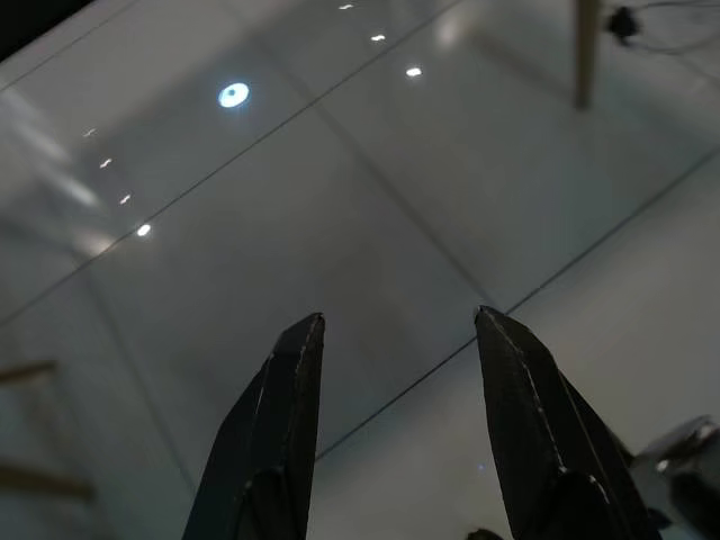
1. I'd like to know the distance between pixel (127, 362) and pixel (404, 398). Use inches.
19.9
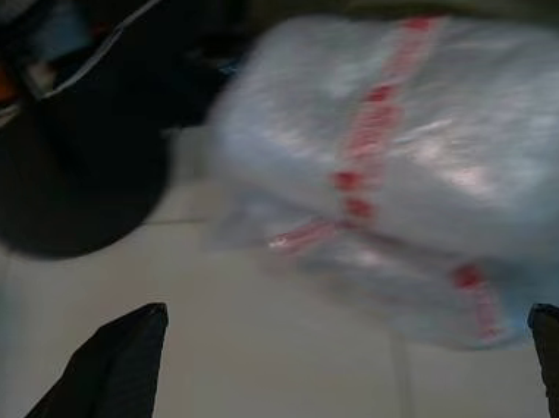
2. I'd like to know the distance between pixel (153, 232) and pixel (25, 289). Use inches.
8.3
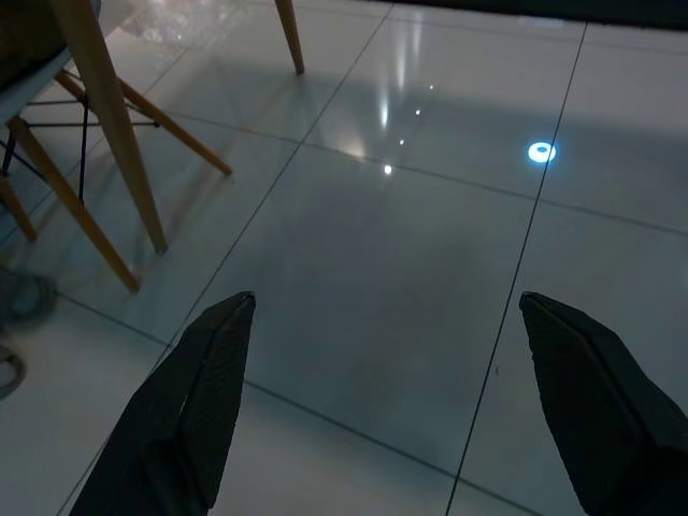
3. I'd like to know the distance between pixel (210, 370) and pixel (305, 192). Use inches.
37.3
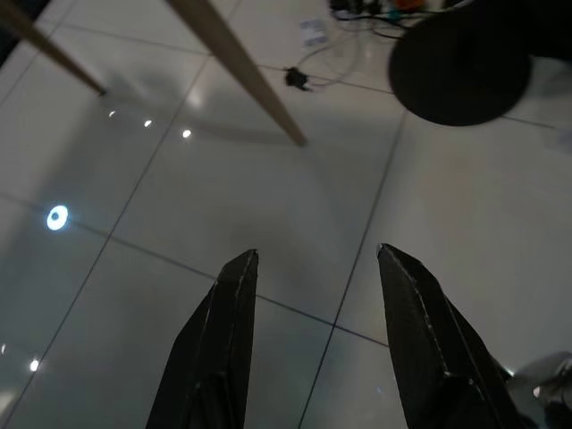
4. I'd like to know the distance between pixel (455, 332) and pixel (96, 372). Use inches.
37.0
